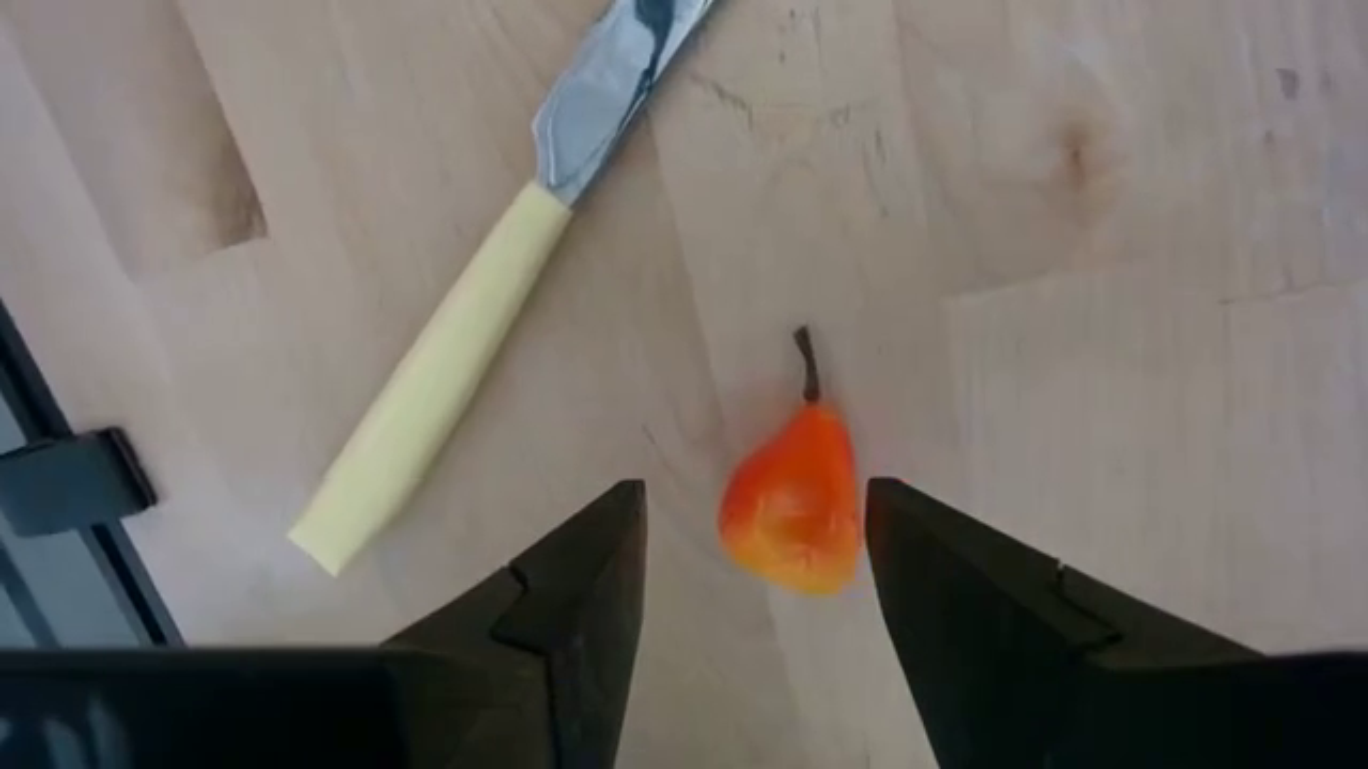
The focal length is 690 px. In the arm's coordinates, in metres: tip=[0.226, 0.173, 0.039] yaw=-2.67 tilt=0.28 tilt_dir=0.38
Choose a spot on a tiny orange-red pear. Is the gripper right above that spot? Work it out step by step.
Tiny orange-red pear: at (796, 496)
Where the gripper would land: (782, 436)
Gap right in the picture ≈ 0.005 m
Gap up in the picture ≈ -0.008 m
Picture right, in the arm's axes = (cos(yaw), sin(yaw)) = (cos(-2.67), sin(-2.67)) = (-0.891, -0.454)
Picture up, in the arm's axes = (-sin(yaw), cos(yaw)) = (0.454, -0.891)
Move = gap right × picture right + gap up × picture up = 0.005 × (-0.891, -0.454) + (-0.008) × (0.454, -0.891) = (-0.008, 0.005) m
Target = tip + move = (0.226, 0.173) + (-0.008, 0.005) = (0.218, 0.178) m
Distance to move = √((-0.008)² + 0.005²) = 0.009 m
Lined up (within 0.02 m)? 0.009 < 0.02, so yes
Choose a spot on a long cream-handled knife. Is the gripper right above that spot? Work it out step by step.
Long cream-handled knife: at (490, 289)
Where the gripper would land: (782, 436)
Gap right in the picture ≈ -0.061 m
Gap up in the picture ≈ 0.026 m
Picture right, in the arm's axes = (cos(yaw), sin(yaw)) = (cos(-2.67), sin(-2.67)) = (-0.891, -0.454)
Picture up, in the arm's axes = (-sin(yaw), cos(yaw)) = (0.454, -0.891)
Move = gap right × picture right + gap up × picture up = -0.061 × (-0.891, -0.454) + 0.026 × (0.454, -0.891) = (0.066, 0.005) m
Target = tip + move = (0.226, 0.173) + (0.066, 0.005) = (0.292, 0.178) m
Distance to move = √(0.066² + 0.005²) = 0.066 m
Lined up (within 0.02 m)? 0.066 ≥ 0.02, so no
